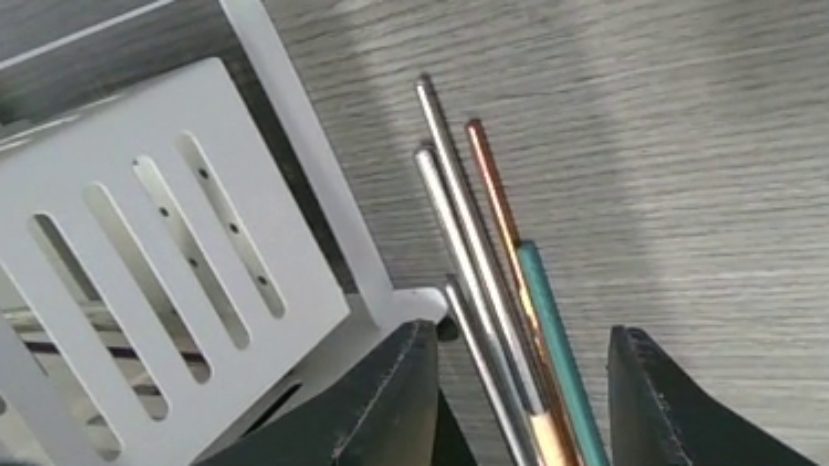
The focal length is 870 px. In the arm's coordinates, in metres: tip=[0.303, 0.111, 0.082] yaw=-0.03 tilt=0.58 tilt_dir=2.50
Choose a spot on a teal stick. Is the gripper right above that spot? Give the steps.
Teal stick: at (538, 283)
Going straight down, the gripper lands at: (660, 177)
Gap right in the image ~ -0.031 m
Gap up in the image ~ -0.039 m
Image right, in the arm's axes = (cos(yaw), sin(yaw)) = (cos(-0.03), sin(-0.03)) = (1.000, -0.030)
Image up, in the arm's axes = (-sin(yaw), cos(yaw)) = (0.030, 1.000)
Move = gap right * image right + gap up * image up = -0.031 * (1.000, -0.030) + (-0.039) * (0.030, 1.000) = (-0.032, -0.038) m
Goal = tip + move = (0.303, 0.111) + (-0.032, -0.038) = (0.271, 0.073) m
Distance to move = sqrt((-0.032)**2 + (-0.038)**2) = 0.050 m
Lined up (within 0.02 m)? 0.050 >= 0.02, so no
